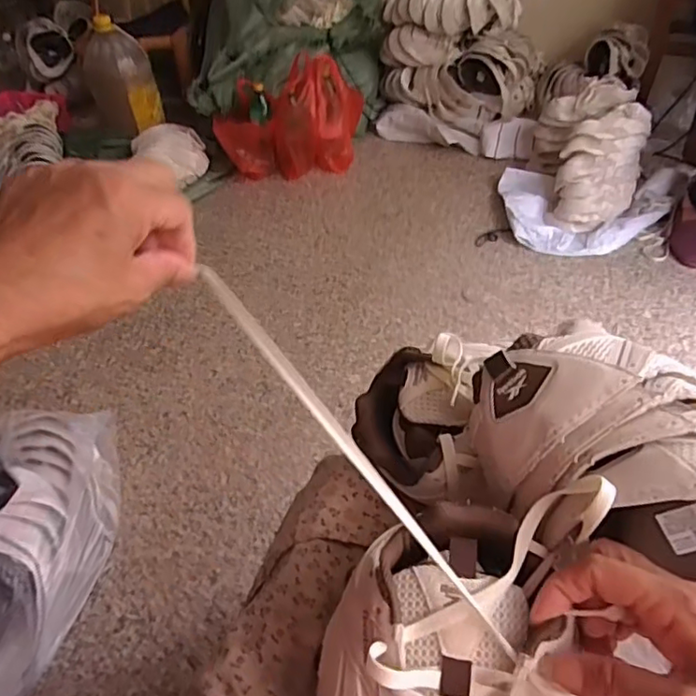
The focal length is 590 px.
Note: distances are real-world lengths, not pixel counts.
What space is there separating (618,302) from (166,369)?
3.144 feet

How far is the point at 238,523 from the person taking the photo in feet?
3.121

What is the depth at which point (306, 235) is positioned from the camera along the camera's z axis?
1.502m

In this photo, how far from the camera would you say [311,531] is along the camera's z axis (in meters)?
0.444

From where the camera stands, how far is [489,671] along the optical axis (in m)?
0.302

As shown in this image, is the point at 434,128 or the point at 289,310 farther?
the point at 434,128

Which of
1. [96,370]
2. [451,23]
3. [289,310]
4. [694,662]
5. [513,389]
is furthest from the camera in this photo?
[451,23]

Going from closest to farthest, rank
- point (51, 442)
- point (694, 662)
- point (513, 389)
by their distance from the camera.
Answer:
1. point (694, 662)
2. point (513, 389)
3. point (51, 442)

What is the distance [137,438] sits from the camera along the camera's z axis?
3.486ft

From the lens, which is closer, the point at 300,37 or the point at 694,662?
the point at 694,662

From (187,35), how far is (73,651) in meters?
1.797

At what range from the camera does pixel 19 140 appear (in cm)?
168.2

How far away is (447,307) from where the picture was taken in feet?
4.241

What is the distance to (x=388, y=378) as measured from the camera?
0.486 meters

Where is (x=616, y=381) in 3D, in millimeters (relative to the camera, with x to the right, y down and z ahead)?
(155, 19, 341)

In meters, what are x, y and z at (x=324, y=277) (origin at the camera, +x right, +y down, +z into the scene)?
(-0.055, -0.163, 1.371)

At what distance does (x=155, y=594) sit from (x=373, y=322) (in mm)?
664

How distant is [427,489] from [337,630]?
0.391 feet

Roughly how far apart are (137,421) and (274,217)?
28.02 inches

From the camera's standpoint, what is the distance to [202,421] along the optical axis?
1.093 meters

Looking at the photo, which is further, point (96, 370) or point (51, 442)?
point (96, 370)

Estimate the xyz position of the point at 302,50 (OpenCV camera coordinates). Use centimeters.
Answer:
(-13.0, -85.1, 169.1)

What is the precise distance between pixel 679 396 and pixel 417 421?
17.8cm
